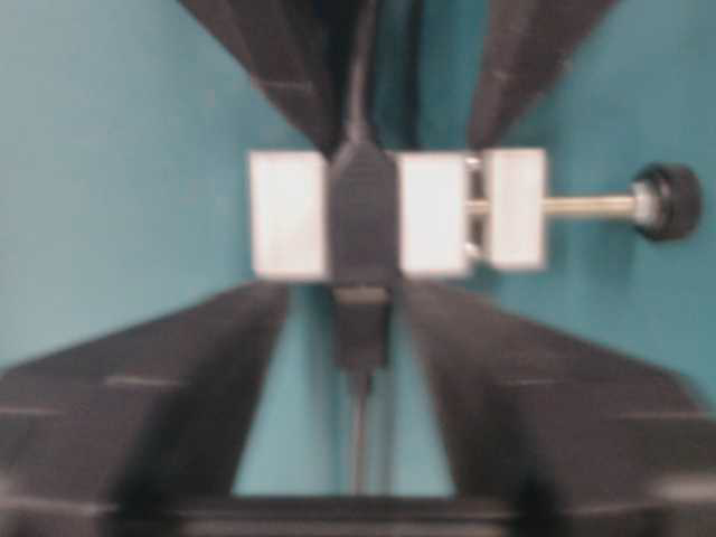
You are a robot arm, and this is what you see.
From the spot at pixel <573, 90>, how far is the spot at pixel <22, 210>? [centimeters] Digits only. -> 13.2
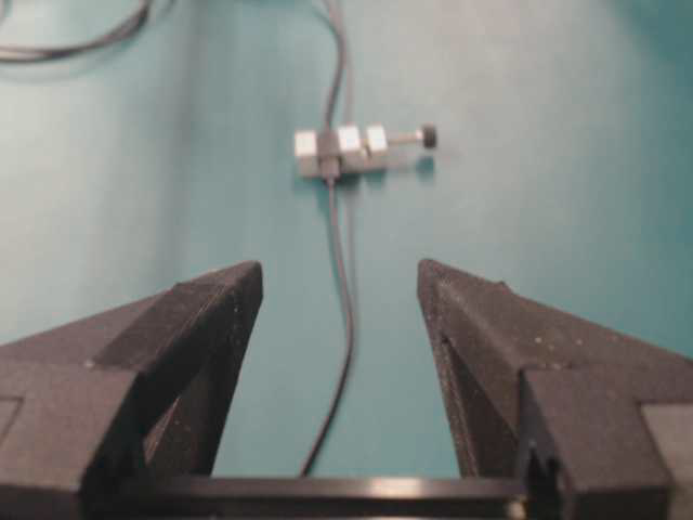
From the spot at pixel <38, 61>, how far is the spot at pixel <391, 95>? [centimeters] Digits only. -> 33.8
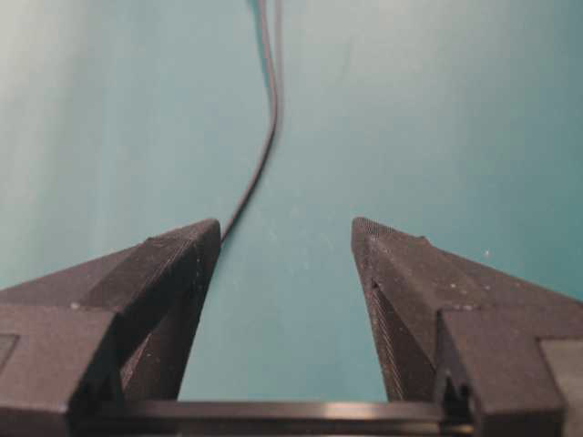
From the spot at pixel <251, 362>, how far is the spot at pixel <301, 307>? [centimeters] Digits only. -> 3.7
